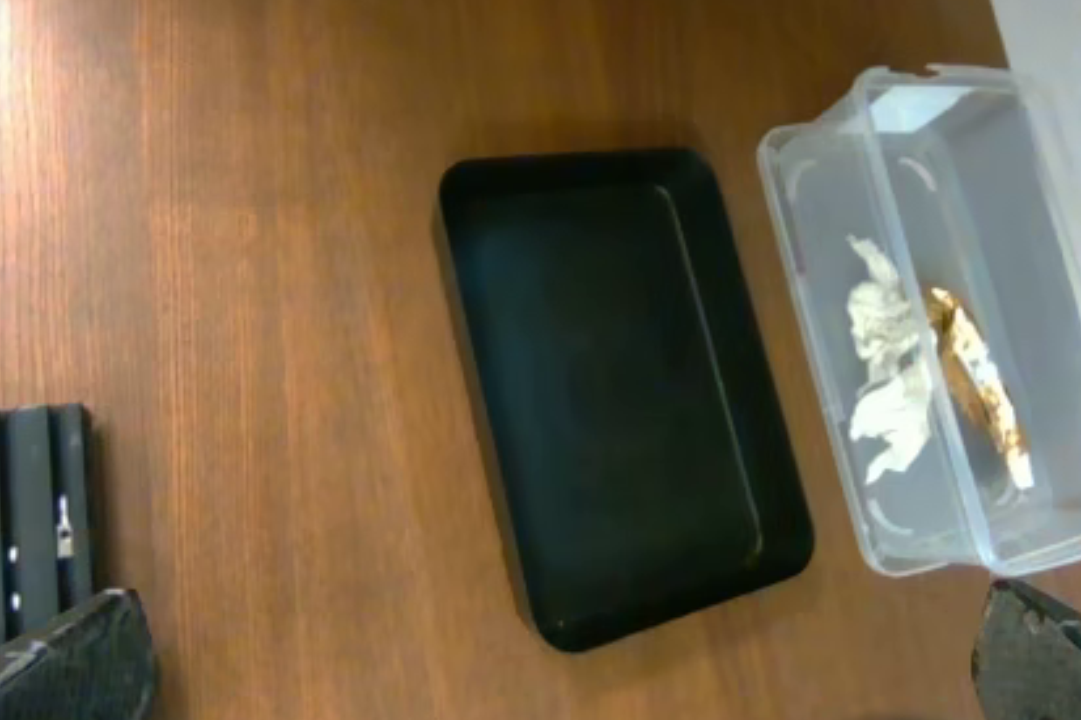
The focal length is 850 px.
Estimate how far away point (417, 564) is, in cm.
44.3
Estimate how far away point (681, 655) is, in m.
0.493
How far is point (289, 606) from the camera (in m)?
0.413
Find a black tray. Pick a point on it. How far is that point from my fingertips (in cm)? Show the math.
Where the fingertips would meet: pixel (565, 633), depth ≈ 9.5 cm
Black tray: pixel (655, 514), depth ≈ 50.6 cm
Forward = object depth - fingertip depth = 50.6 - 9.5 = 41.1 cm
Right of the fingertips ≈ 4.9 cm
Down from the fingertips ≈ 7.4 cm
Distance = √(forward² + right² + down²) = √(41.1² + 4.9² + 7.4²) = 42.0 cm
